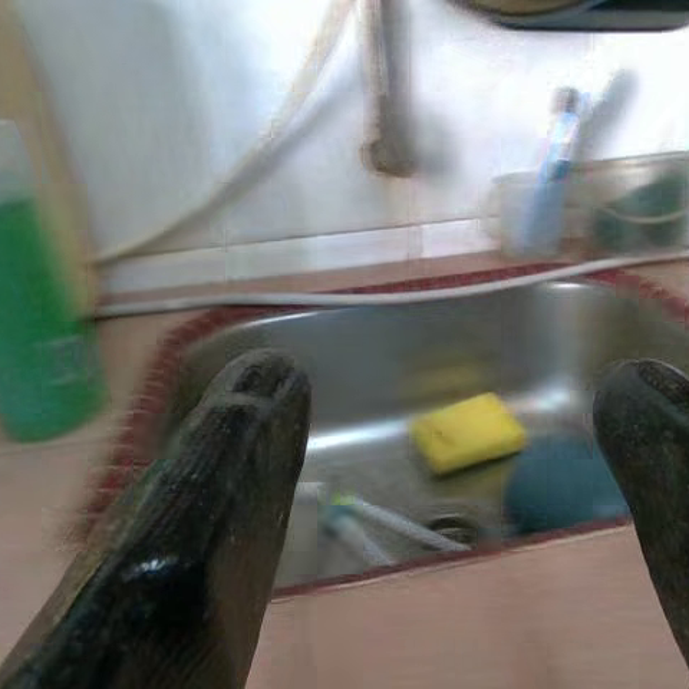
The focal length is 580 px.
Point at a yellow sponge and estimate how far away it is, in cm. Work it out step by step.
Pixel: (464, 434)
Opposite edges: (420, 449), (514, 418)
Apparent size = √((514 - 420)² + (449 - 418)²) = 99 px
Physical size ≈ 9.6 cm
Depth = focal length · physical size / apparent size = 580 · 9.6 / 99 = 56.2 cm
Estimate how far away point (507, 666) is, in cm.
19.1
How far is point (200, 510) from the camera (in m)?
0.06
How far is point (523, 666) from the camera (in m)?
0.19
